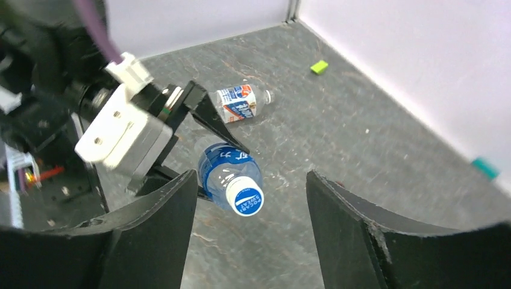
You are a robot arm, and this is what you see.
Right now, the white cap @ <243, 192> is 7.7 cm from the gripper tips.
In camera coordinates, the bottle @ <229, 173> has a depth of 25.6 cm.
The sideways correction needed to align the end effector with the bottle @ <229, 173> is 2.2 cm to the left.
